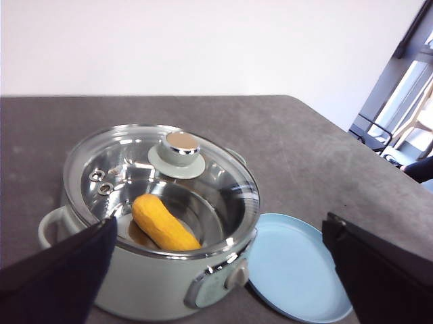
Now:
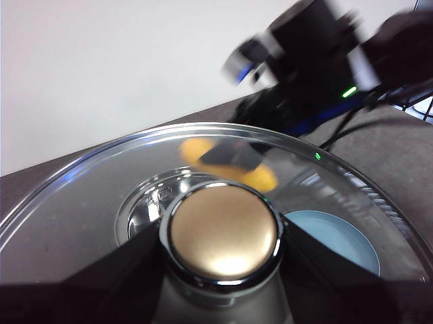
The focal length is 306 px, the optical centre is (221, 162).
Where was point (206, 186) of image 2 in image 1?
moved
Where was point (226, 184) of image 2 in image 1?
moved
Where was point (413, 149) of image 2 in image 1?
[379, 184]
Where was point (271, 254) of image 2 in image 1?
moved
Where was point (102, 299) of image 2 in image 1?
on the gripper
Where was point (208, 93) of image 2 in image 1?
[190, 78]
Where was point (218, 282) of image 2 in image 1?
moved
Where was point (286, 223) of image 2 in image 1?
on the gripper
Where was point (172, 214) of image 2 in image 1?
moved
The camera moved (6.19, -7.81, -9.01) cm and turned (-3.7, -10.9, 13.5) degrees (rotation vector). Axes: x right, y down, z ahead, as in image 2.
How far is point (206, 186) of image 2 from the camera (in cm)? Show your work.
Match in image 1: it moved, so can't triangulate
Depth ≈ 11.1 cm
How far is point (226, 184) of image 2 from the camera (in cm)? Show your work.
Match in image 1: it moved, so can't triangulate
Depth ≈ 11.2 cm
